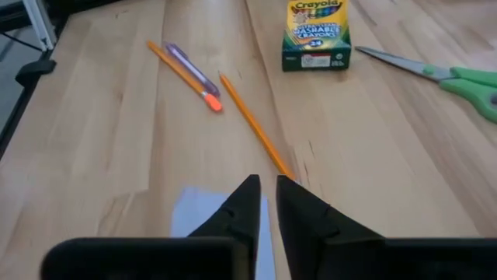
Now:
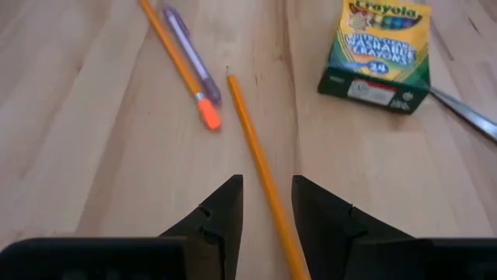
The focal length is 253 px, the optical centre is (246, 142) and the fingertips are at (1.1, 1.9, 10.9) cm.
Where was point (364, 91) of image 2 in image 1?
[311, 61]
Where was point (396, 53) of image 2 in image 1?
[328, 31]
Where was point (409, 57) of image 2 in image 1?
[337, 31]
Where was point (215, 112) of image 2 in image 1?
[217, 100]
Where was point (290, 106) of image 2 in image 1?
[266, 84]
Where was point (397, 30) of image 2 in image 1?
[327, 16]
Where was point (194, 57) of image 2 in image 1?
[195, 70]
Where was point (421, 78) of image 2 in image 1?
[344, 42]
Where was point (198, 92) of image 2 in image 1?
[202, 91]
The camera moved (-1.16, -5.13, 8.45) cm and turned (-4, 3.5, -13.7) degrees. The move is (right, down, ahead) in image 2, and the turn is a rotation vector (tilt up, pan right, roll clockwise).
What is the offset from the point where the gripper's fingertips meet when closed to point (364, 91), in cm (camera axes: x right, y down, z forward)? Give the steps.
Same point in image 1: (311, 61)
Lens distortion: small
Corrected for the turn = (311, 61) rotated by (4, -3.5, 13.7) degrees = (316, 59)
Shift in x = 316 - 364 = -48 px
Pixels from centre = 316 - 246 = 70 px
Depth = (focal length * move right - pixels from centre * move ahead) / shift = (253 * (-1.16) - 70 * 8.45) / (-48) = (-293.48 - 591.5) / (-48) = -884.98 / (-48) = 18.4 cm
Right of the camera = (x - centre x) * depth / focal length = (364 - 246) * 18.4 / 253 = 8.6 cm
Down from the camera = (y - centre y) * depth / focal length = (91 - 142) * 18.4 / 253 = -3.7 cm
Offset = (right, down, depth) - fingertips = (8.6, -3.7, 18.4) - (1.1, 1.9, 10.9) = (7.5, -5.6, 7.5) cm
Would the fingertips close on that exact spot? no
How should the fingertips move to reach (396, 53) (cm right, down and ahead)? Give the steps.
Same point in image 1: (328, 31)
Lens distortion: small
Corrected for the turn = (328, 31) rotated by (4, -3.5, 13.7) degrees = (340, 33)
Shift in x = 340 - 396 = -56 px
Pixels from centre = 340 - 246 = 94 px
Depth = (focal length * move right - pixels from centre * move ahead) / shift = (253 * (-1.16) - 94 * 8.45) / (-56) = (-293.48 - 794.3) / (-56) = -1087.78 / (-56) = 19.4 cm
Right of the camera: about 11.6 cm
Down from the camera: about -7.0 cm
Offset = (right, down, depth) - fingertips = (11.6, -7.0, 19.4) - (1.1, 1.9, 10.9) = (10.5, -8.9, 8.5) cm
Would the fingertips close on that exact spot? no
